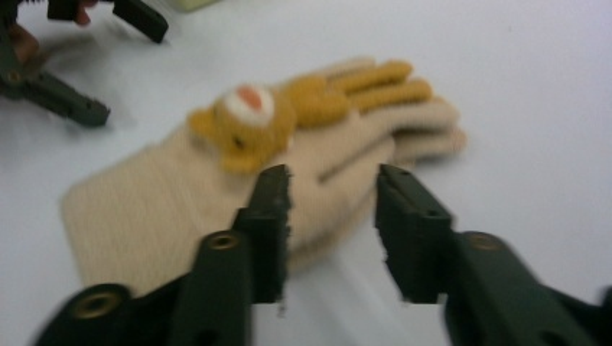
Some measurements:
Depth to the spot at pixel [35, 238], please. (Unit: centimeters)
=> I'd say 16.9 cm.
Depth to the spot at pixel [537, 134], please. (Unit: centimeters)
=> I'd say 19.0 cm.
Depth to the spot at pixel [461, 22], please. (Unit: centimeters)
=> I'd say 26.0 cm.
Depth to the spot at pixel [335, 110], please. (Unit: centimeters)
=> I'd say 16.9 cm.
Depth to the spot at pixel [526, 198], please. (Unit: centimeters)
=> I'd say 16.6 cm.
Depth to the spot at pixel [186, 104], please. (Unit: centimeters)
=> I'd say 22.1 cm.
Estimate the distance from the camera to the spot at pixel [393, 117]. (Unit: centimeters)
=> That's 17.4 cm.
